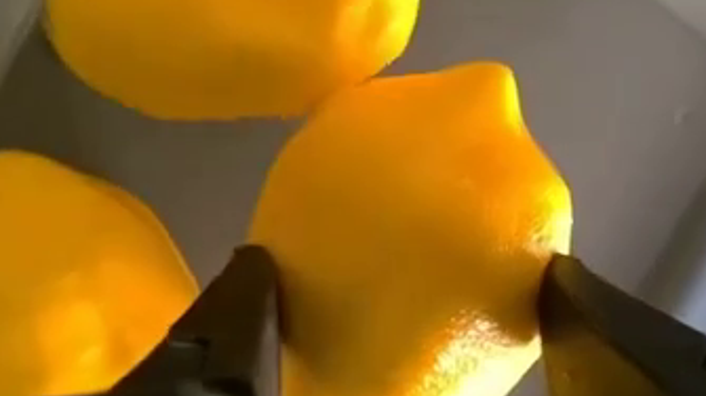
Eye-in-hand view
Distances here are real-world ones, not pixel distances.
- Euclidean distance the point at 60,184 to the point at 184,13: 0.04 m
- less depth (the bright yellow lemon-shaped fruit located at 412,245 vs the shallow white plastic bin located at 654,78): the bright yellow lemon-shaped fruit
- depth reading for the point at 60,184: 0.12 m
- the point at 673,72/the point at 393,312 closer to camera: the point at 393,312
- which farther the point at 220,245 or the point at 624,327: the point at 220,245
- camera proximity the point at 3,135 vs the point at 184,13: the point at 184,13
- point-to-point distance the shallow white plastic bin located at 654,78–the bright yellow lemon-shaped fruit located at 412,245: 0.11 m
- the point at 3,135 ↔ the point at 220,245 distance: 0.05 m
